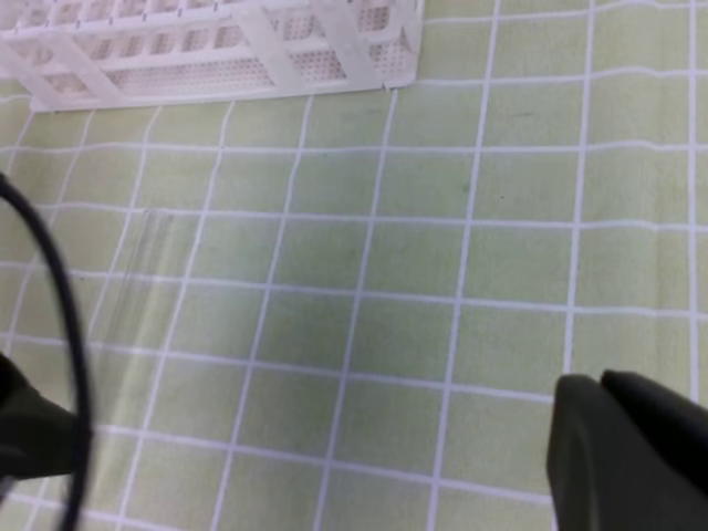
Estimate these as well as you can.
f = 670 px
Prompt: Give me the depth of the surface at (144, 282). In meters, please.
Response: 0.35 m

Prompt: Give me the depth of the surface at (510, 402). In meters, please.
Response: 0.28 m

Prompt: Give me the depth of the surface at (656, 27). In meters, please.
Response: 0.32 m

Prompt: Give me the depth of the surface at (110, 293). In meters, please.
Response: 0.36 m

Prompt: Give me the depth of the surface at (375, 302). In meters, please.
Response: 0.31 m

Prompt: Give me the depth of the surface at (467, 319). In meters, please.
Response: 0.30 m

